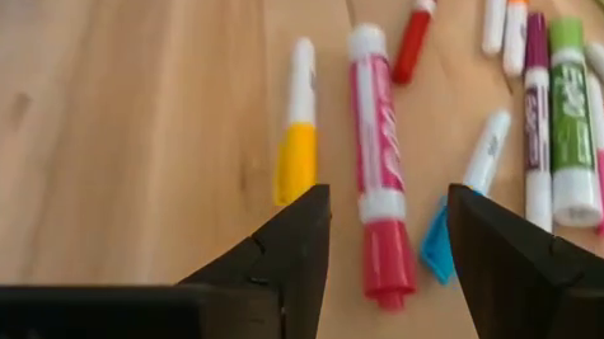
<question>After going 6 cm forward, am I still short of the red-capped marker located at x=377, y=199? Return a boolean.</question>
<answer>false</answer>
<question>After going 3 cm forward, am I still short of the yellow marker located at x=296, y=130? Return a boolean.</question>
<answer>true</answer>
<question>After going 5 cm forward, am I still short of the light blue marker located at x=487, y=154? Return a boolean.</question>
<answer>true</answer>
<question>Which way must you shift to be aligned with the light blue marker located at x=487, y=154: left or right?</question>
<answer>The light blue marker located at x=487, y=154? right.</answer>
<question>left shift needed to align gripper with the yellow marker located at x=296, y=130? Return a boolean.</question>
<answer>true</answer>
